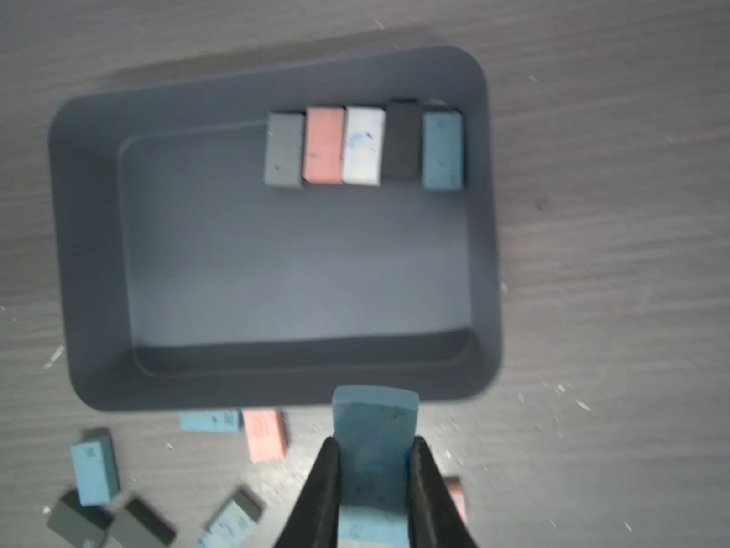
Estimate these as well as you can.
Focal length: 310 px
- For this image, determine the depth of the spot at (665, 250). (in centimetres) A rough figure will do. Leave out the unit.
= 19
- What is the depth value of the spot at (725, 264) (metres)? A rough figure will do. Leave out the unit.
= 0.18
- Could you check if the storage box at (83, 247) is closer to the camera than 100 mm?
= no
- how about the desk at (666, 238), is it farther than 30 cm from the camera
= no
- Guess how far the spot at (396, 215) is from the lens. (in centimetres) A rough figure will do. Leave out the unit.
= 21
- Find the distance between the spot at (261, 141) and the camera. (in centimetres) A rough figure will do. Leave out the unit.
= 23
